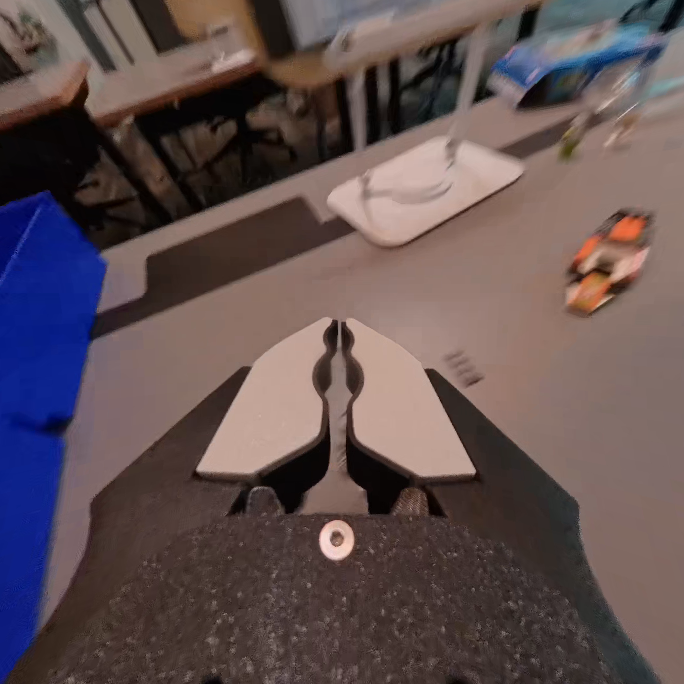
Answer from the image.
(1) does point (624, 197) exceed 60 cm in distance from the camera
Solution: No
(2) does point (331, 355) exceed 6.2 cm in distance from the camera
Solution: Yes
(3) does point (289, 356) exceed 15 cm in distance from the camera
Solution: No
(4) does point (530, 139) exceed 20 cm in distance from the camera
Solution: Yes
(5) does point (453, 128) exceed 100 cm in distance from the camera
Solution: No
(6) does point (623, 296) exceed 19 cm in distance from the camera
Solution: Yes
